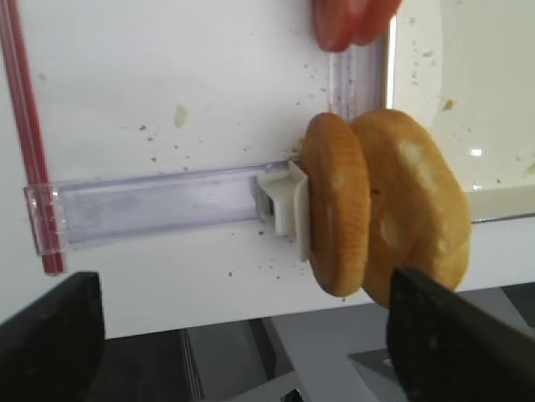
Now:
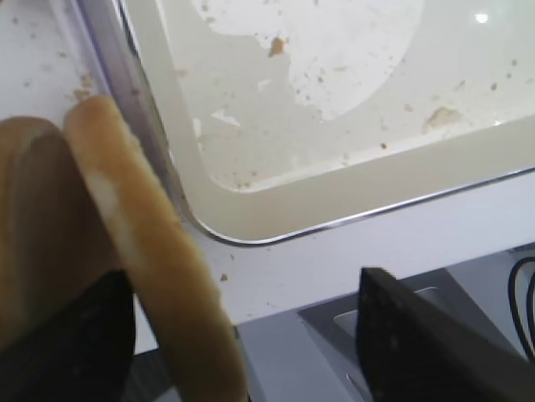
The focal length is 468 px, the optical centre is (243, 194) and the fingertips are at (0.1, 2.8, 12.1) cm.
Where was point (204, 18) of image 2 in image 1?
[411, 82]
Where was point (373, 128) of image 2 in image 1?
[494, 167]
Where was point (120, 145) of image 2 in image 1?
[420, 129]
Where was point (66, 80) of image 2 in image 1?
[319, 105]
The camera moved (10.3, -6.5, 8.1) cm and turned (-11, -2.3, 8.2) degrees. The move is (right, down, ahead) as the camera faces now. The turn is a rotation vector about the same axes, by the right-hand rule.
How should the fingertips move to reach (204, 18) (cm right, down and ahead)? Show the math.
Same point in image 1: (411, 82)
Lens distortion: small
Without the rotation = (411, 82) rotated by (11, 2.3, -8.2) degrees = (420, -48)
Parallax in x = 420 - 204 = 216 px
Pixels from centre = 420 - 243 = 177 px
Depth = (focal length · move right - pixels from centre · move ahead) / parallax = (468 · 10.3 - 177 · 8.1) / 216 = (4820.4 - 1433.7) / 216 = 3386.7 / 216 = 15.7 cm
Right of the camera = (x - centre x) · depth / focal length = (204 - 243) · 15.7 / 468 = -1.3 cm
Down from the camera = (y - centre y) · depth / focal length = (18 - 194) · 15.7 / 468 = -5.9 cm
From the fingertips = (right, down, depth) - fingertips = (-1.3, -5.9, 15.7) - (0.1, 2.8, 12.1) = (-1.4, -8.7, 3.6) cm
If I closed now, would that point be between the fingertips? no
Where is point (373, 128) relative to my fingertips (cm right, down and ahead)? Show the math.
Same point in image 1: (494, 167)
Lens distortion: small
Without the rotation = (494, 167) rotated by (11, 2.3, -8.2) degrees = (515, 33)
Parallax in x = 515 - 373 = 142 px
Pixels from centre = 515 - 243 = 272 px
Depth = (focal length · move right - pixels from centre · move ahead) / parallax = (468 · 10.3 - 272 · 8.1) / 142 = (4820.4 - 2203.2) / 142 = 2617.2 / 142 = 18.4 cm
Right of the camera = (x - centre x) · depth / focal length = (373 - 243) · 18.4 / 468 = 5.1 cm
Down from the camera = (y - centre y) · depth / focal length = (128 - 194) · 18.4 / 468 = -2.6 cm
From the fingertips = (right, down, depth) - fingertips = (5.1, -2.6, 18.4) - (0.1, 2.8, 12.1) = (5.0, -5.4, 6.3) cm
If I closed now, would that point be between the fingertips? no
